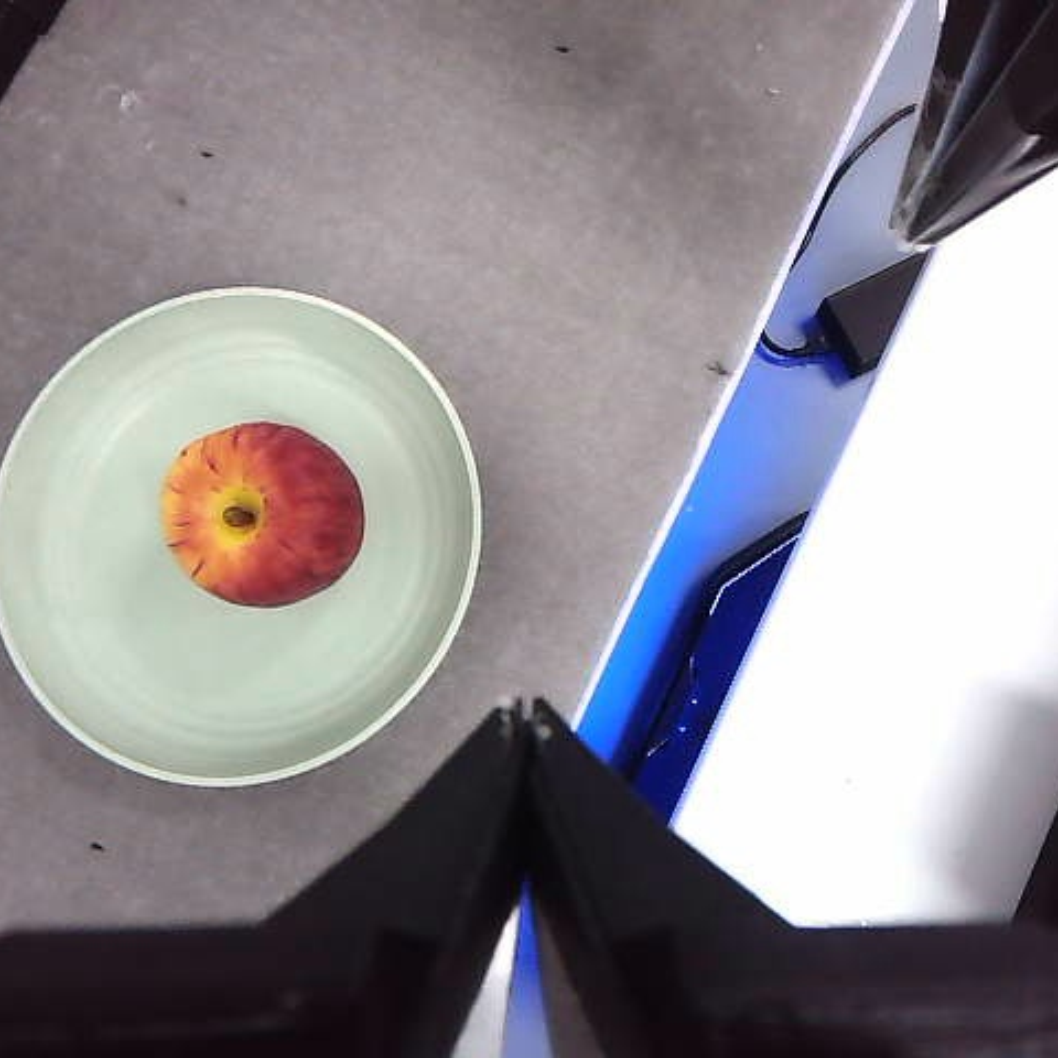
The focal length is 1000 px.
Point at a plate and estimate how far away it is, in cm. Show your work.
Pixel: (195, 688)
Endpoints: (54, 717), (414, 357)
Size in pixels = sqrt((414 - 54)^2 + (717 - 357)^2) = 509 px
Real size ≈ 19.9 cm
Distance = focal length * real size / size in pixels = 1000 * 19.9 / 509 = 39.1 cm
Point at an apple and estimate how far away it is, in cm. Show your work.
Pixel: (258, 505)
Endpoints: (162, 513), (362, 513)
Size in pixels = 362 - 162 = 200 px
Real size ≈ 7.4 cm
Distance = focal length * real size / size in pixels = 1000 * 7.4 / 200 = 37.0 cm
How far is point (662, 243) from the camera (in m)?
0.43
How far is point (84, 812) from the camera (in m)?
0.41
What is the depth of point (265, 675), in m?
0.41
